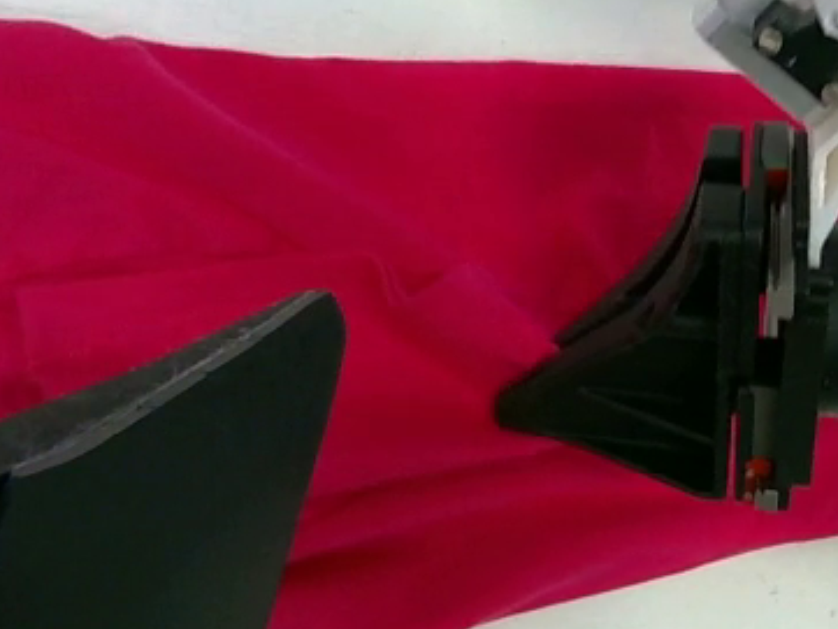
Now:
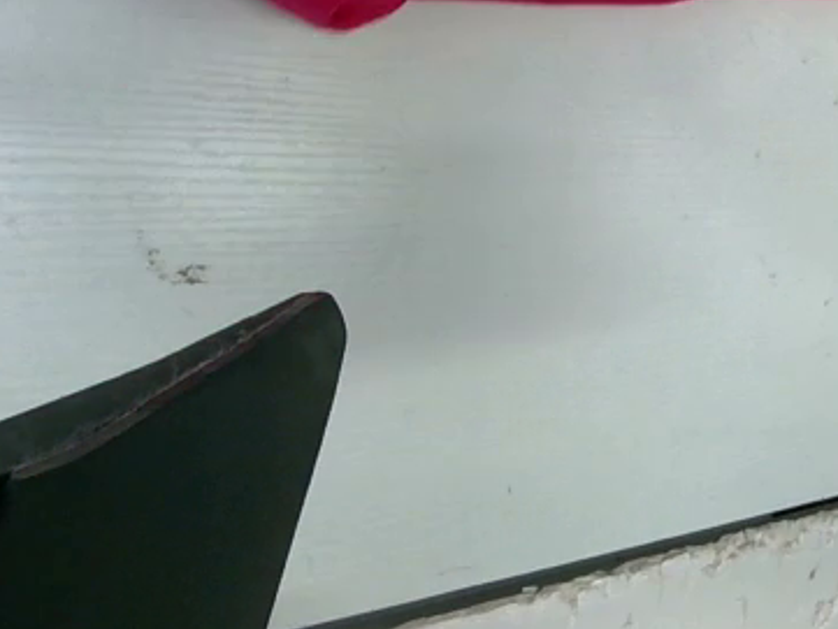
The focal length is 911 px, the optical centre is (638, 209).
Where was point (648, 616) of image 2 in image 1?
out of view
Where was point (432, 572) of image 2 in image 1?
out of view
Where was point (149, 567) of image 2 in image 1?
on the gripper
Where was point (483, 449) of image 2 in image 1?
out of view
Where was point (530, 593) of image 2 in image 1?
out of view
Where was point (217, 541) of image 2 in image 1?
on the gripper
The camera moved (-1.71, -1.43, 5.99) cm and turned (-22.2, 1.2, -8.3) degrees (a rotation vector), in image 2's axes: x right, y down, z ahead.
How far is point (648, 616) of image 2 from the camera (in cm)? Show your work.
Same point in image 1: out of view, so can't triangulate
Depth by eye ≈ 39.7 cm
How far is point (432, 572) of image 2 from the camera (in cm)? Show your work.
Same point in image 1: out of view, so can't triangulate
Depth by eye ≈ 33.3 cm
